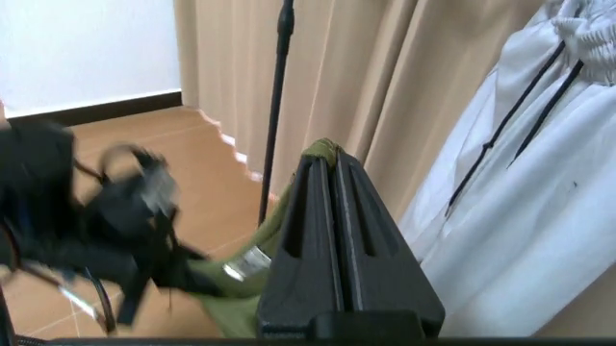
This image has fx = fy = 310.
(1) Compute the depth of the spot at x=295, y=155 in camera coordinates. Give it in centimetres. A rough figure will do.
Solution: It's about 108 cm away.
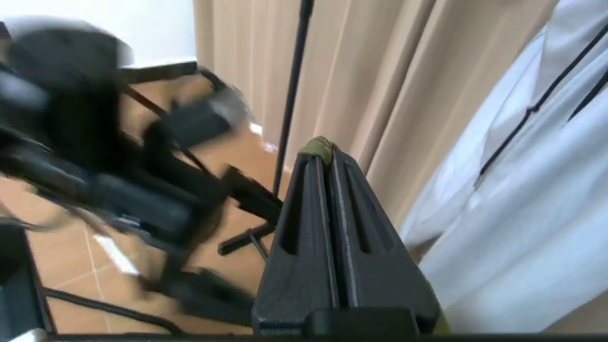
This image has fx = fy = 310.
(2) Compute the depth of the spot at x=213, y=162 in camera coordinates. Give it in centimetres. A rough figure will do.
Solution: It's about 133 cm away.
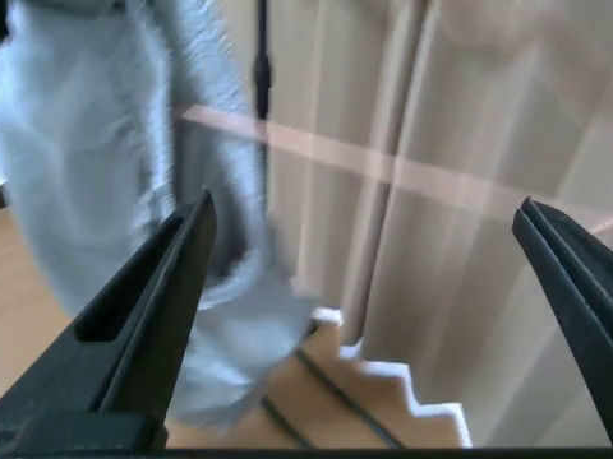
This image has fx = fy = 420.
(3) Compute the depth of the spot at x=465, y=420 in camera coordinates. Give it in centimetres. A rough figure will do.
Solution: It's about 84 cm away.
